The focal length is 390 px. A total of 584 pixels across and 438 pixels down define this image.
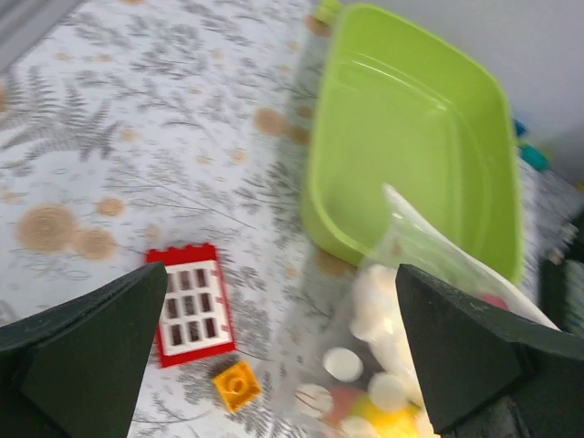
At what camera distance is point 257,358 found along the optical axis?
1.210 ft

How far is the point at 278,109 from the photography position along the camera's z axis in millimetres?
488

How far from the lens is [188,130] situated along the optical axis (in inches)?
16.83

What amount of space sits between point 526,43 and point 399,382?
512 millimetres

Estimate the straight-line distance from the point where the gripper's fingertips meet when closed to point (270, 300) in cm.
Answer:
25.4

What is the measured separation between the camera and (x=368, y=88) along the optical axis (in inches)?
22.21

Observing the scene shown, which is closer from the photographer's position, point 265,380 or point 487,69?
point 265,380

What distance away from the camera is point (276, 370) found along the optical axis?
0.37 m

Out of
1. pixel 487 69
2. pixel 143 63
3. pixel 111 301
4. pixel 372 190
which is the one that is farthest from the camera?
pixel 487 69

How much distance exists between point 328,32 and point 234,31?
0.15 meters

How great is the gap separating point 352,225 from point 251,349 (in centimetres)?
18.6

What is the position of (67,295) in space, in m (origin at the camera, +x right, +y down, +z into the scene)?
(-0.189, 0.064, 0.325)

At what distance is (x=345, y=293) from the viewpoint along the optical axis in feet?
1.42

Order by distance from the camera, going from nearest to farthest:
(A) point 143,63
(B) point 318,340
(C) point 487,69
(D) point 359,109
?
(B) point 318,340, (A) point 143,63, (D) point 359,109, (C) point 487,69

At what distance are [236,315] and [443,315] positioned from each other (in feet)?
0.96

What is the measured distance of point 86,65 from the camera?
40.7 cm

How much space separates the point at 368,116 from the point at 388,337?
33.8cm

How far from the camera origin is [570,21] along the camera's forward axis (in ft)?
1.68

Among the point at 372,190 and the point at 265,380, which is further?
the point at 372,190

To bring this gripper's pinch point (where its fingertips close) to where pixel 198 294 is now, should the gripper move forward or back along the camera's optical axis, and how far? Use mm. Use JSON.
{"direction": "forward", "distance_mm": 186}

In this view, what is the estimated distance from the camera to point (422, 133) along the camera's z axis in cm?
57.9

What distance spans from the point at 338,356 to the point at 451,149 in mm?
396

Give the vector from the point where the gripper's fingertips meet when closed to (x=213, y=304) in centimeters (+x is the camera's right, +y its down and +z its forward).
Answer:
(-6.3, 5.3, 18.8)

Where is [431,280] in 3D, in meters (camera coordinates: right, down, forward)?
(0.043, 0.019, 0.123)

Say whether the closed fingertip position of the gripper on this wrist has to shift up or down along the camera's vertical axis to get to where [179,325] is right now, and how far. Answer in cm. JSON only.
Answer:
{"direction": "down", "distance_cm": 6.7}

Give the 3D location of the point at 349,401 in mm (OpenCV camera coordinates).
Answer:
(46, 145, 311)

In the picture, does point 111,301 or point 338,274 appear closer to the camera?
point 111,301
